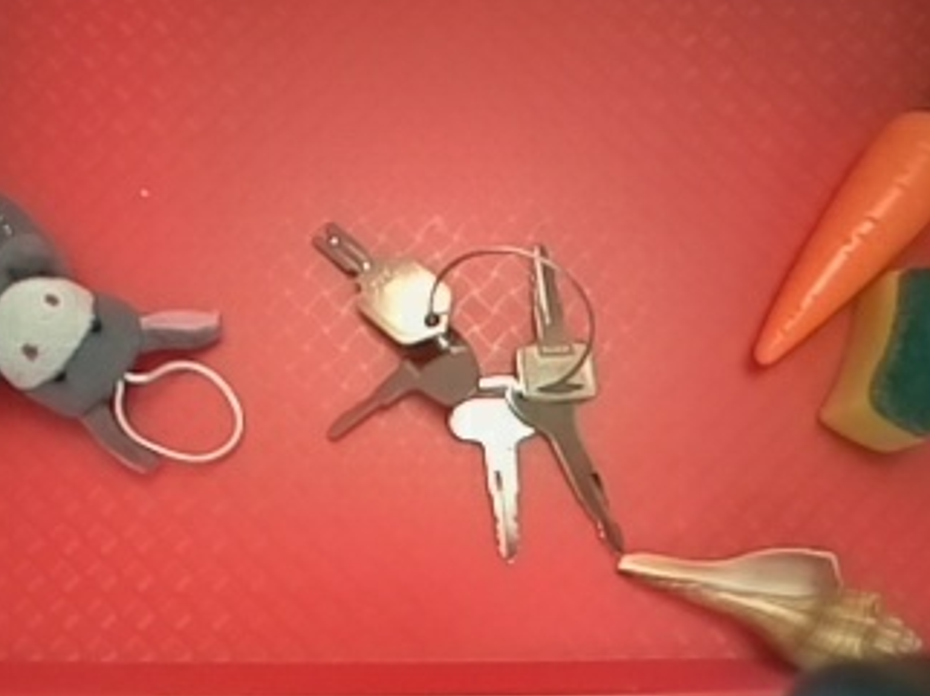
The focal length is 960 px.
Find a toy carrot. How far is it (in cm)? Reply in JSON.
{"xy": [867, 226], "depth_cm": 28.5}
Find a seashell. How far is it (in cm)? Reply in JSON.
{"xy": [778, 596], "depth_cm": 28.0}
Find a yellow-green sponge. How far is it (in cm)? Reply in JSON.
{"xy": [917, 353], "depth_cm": 28.1}
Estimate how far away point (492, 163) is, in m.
0.297
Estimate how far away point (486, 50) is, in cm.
30.0
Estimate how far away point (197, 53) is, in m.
0.298
